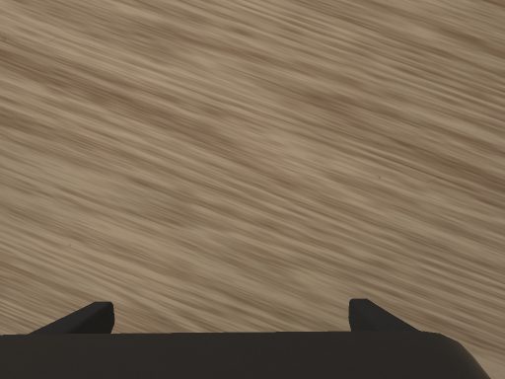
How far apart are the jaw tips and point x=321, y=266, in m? 0.065m
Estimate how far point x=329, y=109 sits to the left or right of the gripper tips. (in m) 0.043m right
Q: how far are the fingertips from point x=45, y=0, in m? 0.172m
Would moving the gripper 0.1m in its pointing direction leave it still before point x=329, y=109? no
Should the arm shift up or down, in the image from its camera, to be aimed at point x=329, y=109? up
